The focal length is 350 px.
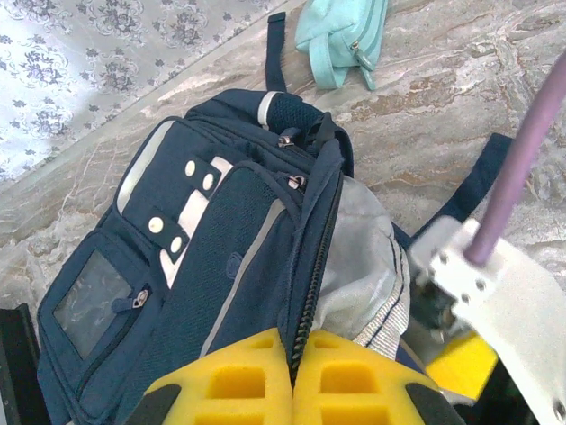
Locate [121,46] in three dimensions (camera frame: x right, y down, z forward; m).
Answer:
(-0.212, -0.219, 0.460)

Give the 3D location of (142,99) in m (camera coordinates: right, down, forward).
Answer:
(-0.211, -0.169, 0.525)

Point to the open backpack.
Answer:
[220, 242]

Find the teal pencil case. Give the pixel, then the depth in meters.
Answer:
[340,35], 0.380 meters

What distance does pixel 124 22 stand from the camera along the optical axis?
0.44 metres

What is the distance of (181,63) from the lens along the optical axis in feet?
1.71

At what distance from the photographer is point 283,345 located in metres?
0.08

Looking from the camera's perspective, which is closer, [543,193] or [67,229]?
[543,193]

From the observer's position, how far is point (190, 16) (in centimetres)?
47.5

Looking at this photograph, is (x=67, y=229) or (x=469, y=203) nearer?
(x=469, y=203)

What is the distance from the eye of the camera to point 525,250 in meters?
0.32

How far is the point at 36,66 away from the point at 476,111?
1.698 feet

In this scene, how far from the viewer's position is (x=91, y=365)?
0.31 meters

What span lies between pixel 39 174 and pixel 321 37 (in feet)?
1.47

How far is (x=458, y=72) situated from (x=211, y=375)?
43.4cm

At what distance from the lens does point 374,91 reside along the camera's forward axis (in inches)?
16.36

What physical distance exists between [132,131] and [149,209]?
0.20 metres

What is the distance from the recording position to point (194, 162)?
13.34 inches

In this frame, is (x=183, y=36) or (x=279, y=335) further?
(x=183, y=36)
